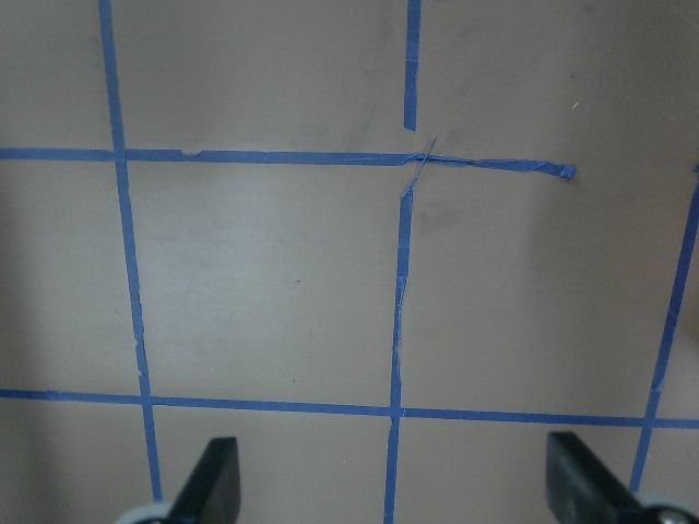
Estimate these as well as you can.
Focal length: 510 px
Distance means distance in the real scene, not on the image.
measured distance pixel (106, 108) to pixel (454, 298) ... 34 cm.
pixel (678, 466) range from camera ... 48 cm.
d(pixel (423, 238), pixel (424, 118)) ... 10 cm.
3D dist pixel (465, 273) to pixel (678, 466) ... 28 cm.
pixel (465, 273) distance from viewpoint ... 44 cm.
